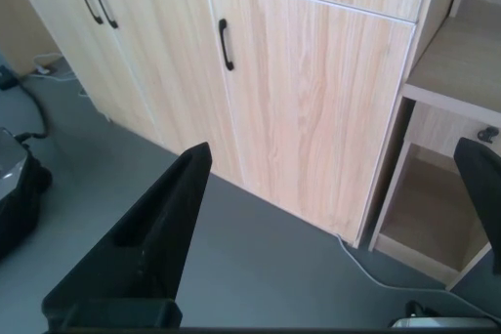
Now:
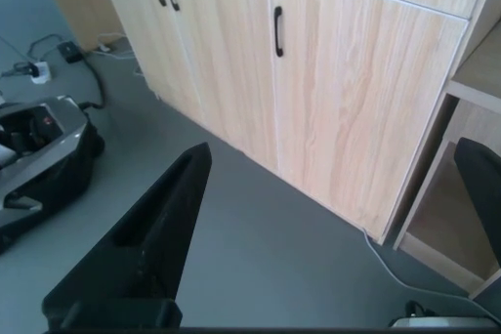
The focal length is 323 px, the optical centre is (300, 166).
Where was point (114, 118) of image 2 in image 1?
[61, 146]
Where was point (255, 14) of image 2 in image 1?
[199, 28]
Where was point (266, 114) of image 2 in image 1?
[224, 129]
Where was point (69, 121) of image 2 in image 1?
[6, 156]
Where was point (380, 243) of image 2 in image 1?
[355, 247]
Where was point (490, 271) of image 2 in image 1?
[464, 262]
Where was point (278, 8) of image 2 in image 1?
[222, 21]
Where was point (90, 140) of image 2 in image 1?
[33, 174]
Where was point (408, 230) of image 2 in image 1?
[381, 232]
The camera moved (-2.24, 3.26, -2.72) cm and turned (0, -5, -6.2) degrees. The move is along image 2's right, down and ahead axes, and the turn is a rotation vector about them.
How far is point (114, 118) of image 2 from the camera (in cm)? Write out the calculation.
In image 1: (61, 146)
Lens distortion: small
Without the rotation = (61, 146) rotated by (0, 5, 6.2) degrees = (105, 124)
Disparity in x = 105 - 114 = -9 px, too small to triangulate
Depth ≈ 138.8 cm
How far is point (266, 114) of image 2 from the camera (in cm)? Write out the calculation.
In image 1: (224, 129)
Lens distortion: small
Without the rotation = (224, 129) rotated by (0, 5, 6.2) degrees = (258, 123)
Disparity in y = 123 - 114 = 9 px, too small to triangulate
Depth ≈ 98.5 cm
